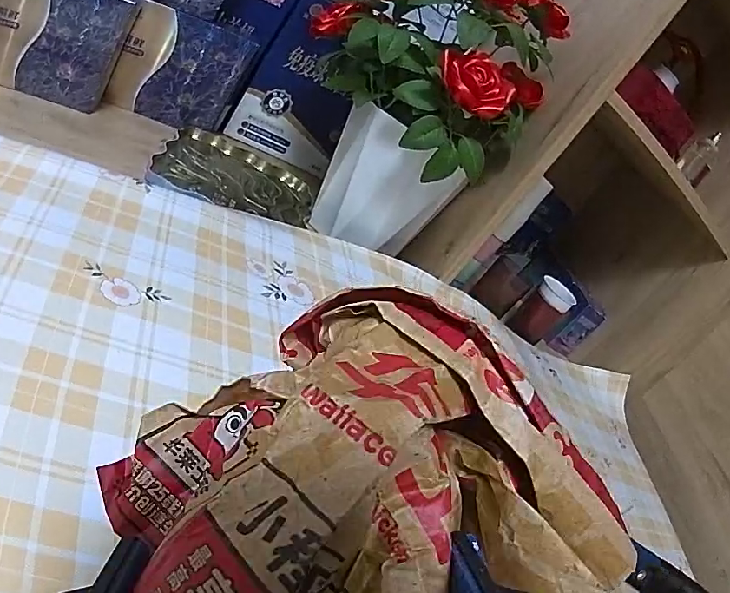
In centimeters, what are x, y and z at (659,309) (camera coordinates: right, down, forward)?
(52.2, -0.1, 84.6)

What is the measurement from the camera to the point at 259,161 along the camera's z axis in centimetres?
75.0

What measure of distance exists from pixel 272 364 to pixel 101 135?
0.403 meters

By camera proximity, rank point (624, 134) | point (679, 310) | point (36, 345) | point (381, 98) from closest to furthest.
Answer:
point (36, 345) → point (381, 98) → point (624, 134) → point (679, 310)

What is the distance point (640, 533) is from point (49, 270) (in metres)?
0.726

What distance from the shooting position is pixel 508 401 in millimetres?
133

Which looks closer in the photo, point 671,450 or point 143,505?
point 143,505

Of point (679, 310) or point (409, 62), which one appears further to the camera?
point (679, 310)

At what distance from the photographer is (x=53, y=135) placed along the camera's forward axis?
521 millimetres

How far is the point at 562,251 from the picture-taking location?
1.080 meters

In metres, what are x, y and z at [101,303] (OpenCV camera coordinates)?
(-0.178, 0.000, 0.335)

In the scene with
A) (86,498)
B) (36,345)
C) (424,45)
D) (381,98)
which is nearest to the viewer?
(86,498)

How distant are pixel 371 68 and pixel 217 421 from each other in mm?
530

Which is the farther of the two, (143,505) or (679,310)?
(679,310)

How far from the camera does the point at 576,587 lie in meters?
0.106

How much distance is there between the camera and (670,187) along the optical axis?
0.721 metres

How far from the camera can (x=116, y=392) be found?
0.942ft

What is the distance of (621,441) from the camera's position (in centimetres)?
78.5

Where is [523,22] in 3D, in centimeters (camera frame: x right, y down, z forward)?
(19.1, -32.6, 54.8)

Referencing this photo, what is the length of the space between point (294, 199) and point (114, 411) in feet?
1.654

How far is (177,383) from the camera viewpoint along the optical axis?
0.322m

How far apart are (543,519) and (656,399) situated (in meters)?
0.934

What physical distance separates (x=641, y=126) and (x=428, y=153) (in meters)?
0.282
